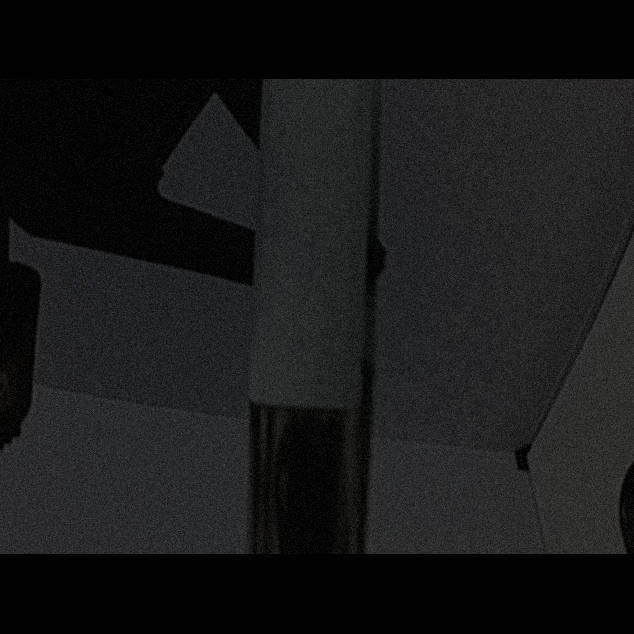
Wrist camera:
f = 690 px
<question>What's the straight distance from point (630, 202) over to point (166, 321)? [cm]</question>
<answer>52</answer>
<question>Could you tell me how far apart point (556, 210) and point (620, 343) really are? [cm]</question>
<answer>15</answer>
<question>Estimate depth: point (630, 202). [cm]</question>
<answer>65</answer>
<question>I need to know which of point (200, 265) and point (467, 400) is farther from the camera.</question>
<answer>point (467, 400)</answer>
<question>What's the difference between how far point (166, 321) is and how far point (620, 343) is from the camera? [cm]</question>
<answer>15</answer>
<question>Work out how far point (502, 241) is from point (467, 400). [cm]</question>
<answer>22</answer>
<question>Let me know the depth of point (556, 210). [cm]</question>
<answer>66</answer>
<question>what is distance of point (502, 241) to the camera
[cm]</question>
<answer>68</answer>
